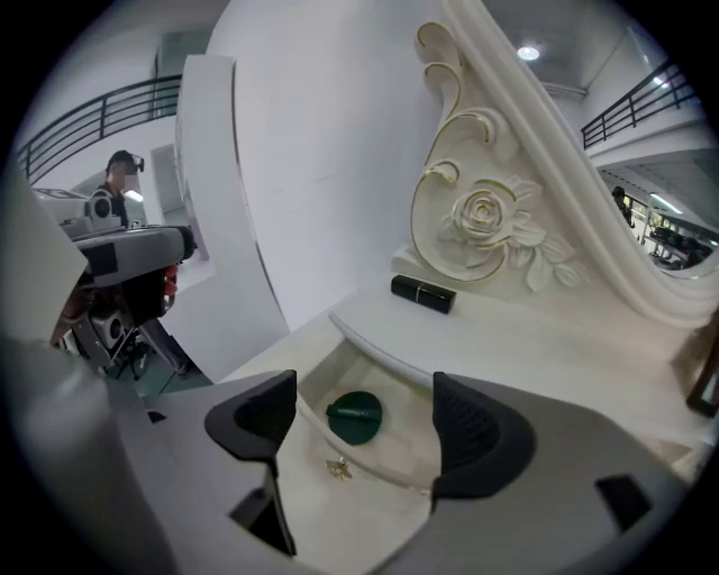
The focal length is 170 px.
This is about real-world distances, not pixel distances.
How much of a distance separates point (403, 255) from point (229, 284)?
3.080 feet

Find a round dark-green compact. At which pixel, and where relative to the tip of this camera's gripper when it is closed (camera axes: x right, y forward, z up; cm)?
[355, 414], offset (-0.1, 4.3, -7.5)

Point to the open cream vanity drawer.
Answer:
(411, 445)

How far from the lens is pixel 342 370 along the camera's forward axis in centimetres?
18.2

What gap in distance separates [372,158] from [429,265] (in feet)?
0.676

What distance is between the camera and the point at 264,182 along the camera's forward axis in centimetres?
52.1

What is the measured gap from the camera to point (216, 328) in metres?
0.749

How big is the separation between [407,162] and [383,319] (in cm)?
22.8

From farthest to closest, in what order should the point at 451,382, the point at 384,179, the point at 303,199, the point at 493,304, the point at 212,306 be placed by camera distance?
the point at 212,306
the point at 303,199
the point at 384,179
the point at 493,304
the point at 451,382

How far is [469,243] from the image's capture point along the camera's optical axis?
0.538 feet

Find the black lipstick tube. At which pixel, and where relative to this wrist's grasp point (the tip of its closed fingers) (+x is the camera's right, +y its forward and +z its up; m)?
[425, 293], offset (0.074, 0.071, 0.048)

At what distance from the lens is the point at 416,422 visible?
0.478ft

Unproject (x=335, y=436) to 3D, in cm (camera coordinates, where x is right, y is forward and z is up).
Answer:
(-1.9, 9.3, -9.9)

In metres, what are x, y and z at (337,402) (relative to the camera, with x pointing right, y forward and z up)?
(-0.028, 0.163, -0.123)

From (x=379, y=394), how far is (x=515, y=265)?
20.9 centimetres

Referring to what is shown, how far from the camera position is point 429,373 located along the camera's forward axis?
0.114 meters

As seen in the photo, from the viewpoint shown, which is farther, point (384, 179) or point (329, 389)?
point (384, 179)

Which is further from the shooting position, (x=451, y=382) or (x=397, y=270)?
(x=397, y=270)

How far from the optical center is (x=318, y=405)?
164 millimetres

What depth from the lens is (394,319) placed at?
172 millimetres
